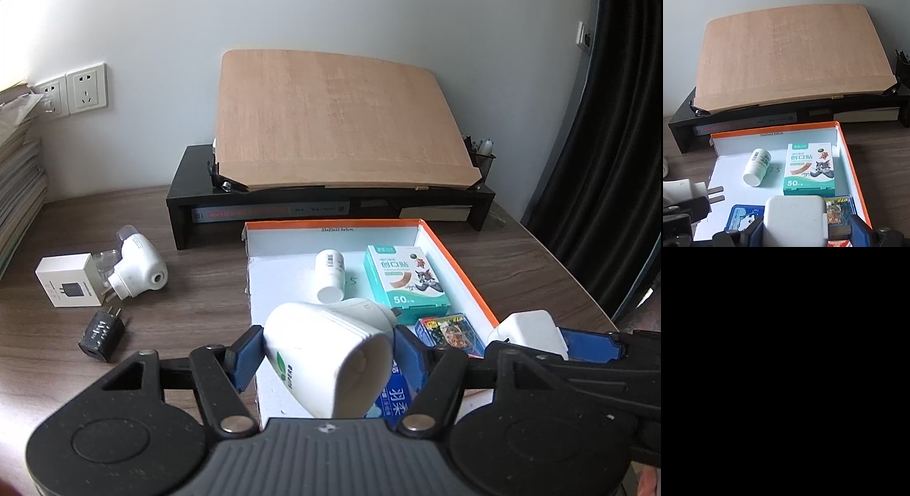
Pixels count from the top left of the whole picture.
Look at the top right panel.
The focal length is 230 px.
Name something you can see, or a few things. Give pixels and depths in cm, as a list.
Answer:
- blue packet (743, 217): 25.3 cm
- white charger (794, 231): 11.2 cm

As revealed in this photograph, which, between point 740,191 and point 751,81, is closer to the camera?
point 740,191

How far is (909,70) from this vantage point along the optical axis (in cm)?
51.2

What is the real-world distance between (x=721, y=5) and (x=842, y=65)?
0.330 m

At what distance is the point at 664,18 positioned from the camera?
0.501 meters

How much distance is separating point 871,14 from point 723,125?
450 mm

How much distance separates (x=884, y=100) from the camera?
15.77 inches

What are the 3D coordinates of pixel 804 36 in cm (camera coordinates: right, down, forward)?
(3.3, -18.6, 46.2)

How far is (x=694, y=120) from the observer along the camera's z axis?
41.1 cm

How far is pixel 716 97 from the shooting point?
1.316 ft

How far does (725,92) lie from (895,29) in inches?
18.08

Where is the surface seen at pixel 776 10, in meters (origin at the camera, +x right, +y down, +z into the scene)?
(-0.028, -0.273, 0.504)

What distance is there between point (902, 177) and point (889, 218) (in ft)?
0.274

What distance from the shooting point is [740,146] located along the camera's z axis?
1.336 feet

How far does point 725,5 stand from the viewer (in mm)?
502

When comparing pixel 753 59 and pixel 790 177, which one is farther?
pixel 753 59

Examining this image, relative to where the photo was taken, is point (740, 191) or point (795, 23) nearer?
point (740, 191)

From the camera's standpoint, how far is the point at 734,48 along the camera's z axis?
0.464 m
